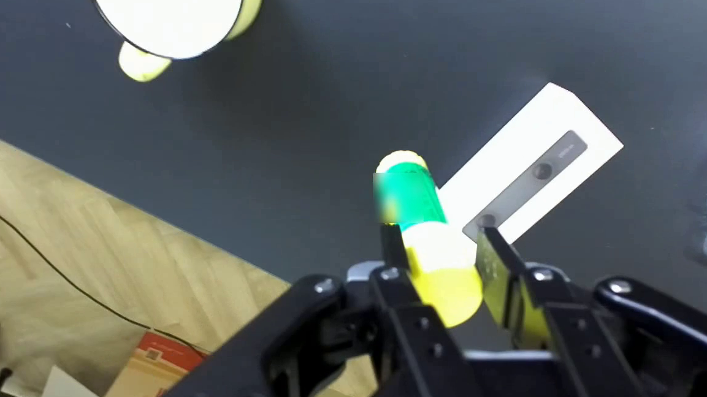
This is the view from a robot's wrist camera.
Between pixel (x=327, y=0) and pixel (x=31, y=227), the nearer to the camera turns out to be pixel (x=327, y=0).
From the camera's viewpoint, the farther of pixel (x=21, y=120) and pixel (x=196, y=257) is pixel (x=196, y=257).
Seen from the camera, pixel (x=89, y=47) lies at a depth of 14.9 inches.
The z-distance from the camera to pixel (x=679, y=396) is 4.1 inches.
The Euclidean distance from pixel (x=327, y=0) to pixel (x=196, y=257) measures 43.7 inches.
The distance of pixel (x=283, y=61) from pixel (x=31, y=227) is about 50.0 inches.
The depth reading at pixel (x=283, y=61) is 14.9 inches.
